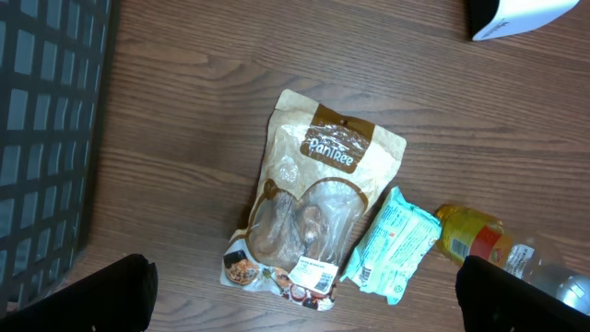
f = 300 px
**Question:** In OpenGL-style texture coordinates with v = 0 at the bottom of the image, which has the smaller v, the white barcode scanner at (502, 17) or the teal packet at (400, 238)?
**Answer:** The teal packet.

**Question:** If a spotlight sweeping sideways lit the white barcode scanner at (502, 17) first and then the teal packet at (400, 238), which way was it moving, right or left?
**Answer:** Left.

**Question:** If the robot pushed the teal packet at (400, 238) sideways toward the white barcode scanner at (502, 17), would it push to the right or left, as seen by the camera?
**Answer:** Right.

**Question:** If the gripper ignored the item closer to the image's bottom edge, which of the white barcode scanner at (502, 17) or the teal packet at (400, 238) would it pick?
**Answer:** The white barcode scanner.

